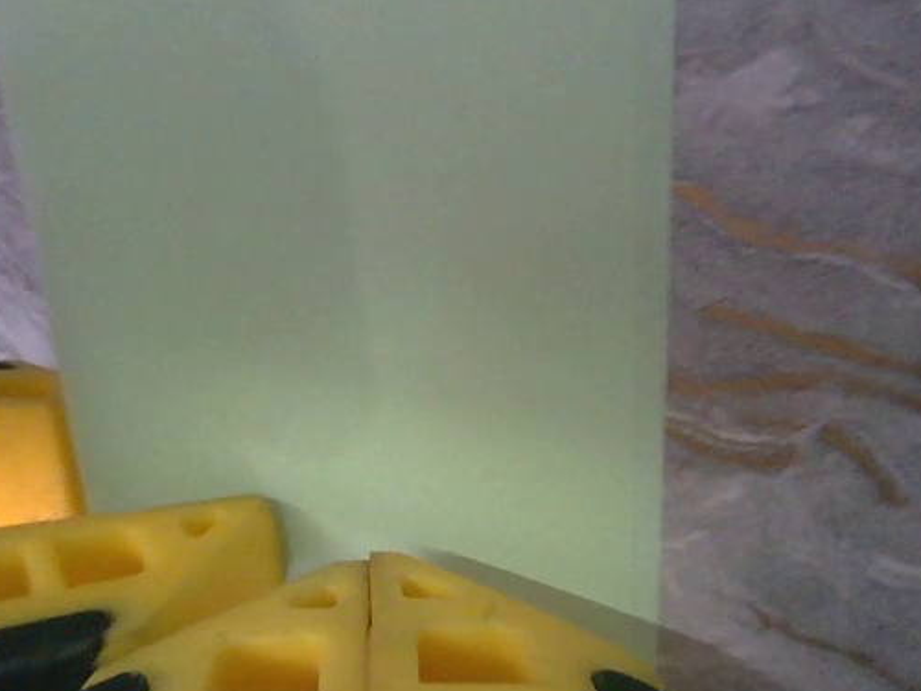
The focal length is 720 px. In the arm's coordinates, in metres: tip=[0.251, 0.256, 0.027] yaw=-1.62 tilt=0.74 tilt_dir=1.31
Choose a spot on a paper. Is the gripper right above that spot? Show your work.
Paper: at (360, 210)
Where the gripper would land: (414, 560)
Error right in the image ≈ -0.008 m
Error up in the image ≈ 0.048 m
Image right, in the arm's axes = (cos(yaw), sin(yaw)) = (cos(-1.62), sin(-1.62)) = (-0.049, -0.999)
Image up, in the arm's axes = (-sin(yaw), cos(yaw)) = (0.999, -0.049)
Move = error right × image right + error up × image up = -0.008 × (-0.049, -0.999) + 0.048 × (0.999, -0.049) = (0.048, 0.006) m
New position = tip + move = (0.251, 0.256) + (0.048, 0.006) = (0.299, 0.262) m
Distance to move = √(0.048² + 0.006²) = 0.048 m
Lined up (within 0.02 m)? 0.048 ≥ 0.02, so no
